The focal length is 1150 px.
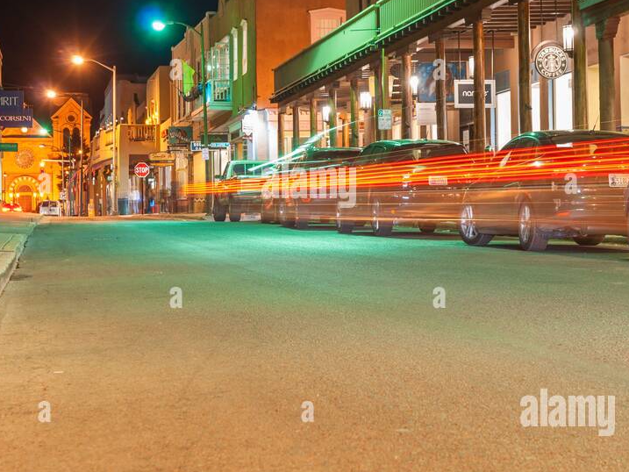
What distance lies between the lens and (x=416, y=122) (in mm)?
32549

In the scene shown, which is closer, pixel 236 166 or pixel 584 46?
pixel 584 46

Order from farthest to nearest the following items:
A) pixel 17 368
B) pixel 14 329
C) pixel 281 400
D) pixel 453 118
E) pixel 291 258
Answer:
pixel 453 118 > pixel 291 258 > pixel 14 329 > pixel 17 368 > pixel 281 400

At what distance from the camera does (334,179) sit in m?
26.6

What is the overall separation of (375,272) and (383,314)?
4.20 m

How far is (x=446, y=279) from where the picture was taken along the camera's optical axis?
1253 centimetres

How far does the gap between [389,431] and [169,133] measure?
64.6m

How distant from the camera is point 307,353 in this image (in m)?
7.50

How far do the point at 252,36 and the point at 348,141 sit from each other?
15792mm

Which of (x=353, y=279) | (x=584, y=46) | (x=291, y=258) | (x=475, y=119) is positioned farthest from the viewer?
(x=475, y=119)

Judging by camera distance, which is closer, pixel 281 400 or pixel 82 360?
pixel 281 400

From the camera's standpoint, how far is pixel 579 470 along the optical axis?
14.9 ft

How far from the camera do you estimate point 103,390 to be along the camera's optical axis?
6.39m

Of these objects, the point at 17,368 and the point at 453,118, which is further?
the point at 453,118

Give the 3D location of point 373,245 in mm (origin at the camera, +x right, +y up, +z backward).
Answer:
(1020, -159, -20023)

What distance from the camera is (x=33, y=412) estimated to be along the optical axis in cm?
588

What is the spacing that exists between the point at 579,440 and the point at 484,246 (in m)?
14.4

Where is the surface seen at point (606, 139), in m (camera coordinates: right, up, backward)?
(4.30, 1.41, -16.98)

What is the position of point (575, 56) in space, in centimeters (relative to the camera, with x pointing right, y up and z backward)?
(552, 379, -2437)

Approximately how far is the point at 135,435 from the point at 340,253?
40.1 ft

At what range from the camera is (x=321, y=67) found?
41.5 m

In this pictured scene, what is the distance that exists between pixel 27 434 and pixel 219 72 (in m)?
59.2

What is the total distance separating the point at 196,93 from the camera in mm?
65084
